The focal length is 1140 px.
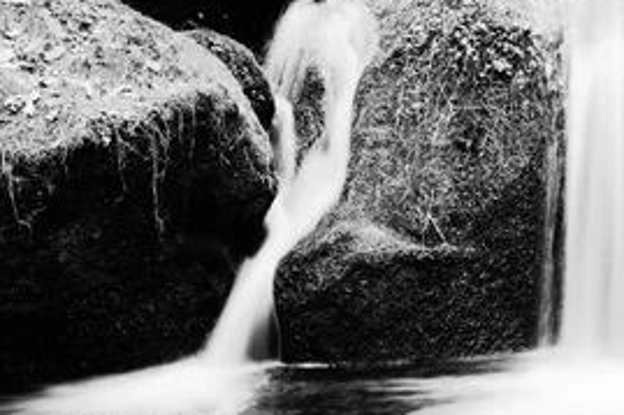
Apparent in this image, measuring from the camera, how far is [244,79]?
923cm

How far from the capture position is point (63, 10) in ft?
27.9

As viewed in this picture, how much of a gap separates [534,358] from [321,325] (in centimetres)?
153

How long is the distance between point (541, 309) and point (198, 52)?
10.4ft

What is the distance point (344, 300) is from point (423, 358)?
69 cm

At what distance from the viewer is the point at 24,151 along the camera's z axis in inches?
286

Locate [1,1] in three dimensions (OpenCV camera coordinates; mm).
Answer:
(-2170, -1450, 8436)

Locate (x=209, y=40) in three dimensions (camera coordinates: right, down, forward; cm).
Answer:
(-80, -133, 932)

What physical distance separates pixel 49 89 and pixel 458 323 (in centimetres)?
315

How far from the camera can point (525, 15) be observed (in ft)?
28.4

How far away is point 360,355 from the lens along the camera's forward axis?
8.00 m

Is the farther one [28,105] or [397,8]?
[397,8]

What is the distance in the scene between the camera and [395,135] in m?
8.55

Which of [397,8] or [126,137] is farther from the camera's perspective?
[397,8]

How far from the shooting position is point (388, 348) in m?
7.98

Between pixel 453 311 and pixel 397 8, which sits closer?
pixel 453 311

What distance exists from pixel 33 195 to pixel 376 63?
119 inches

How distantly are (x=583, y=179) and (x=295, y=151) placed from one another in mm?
2383

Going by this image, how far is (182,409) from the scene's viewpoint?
24.2ft

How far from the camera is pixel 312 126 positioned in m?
9.37

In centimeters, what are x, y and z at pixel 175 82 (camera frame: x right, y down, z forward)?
(-92, -85, 795)
